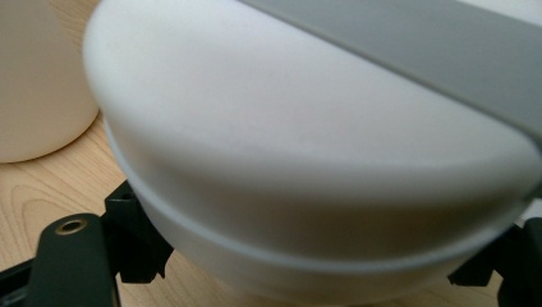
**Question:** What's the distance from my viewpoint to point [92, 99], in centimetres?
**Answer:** 18.2 cm.

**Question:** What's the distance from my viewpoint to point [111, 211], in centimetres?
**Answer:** 7.6 cm.

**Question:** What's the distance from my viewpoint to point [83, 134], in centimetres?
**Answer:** 18.1 cm.

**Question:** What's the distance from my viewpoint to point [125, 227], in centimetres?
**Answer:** 7.6 cm.

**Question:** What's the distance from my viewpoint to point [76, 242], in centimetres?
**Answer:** 6.1 cm.

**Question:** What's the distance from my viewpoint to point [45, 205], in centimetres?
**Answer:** 14.8 cm.

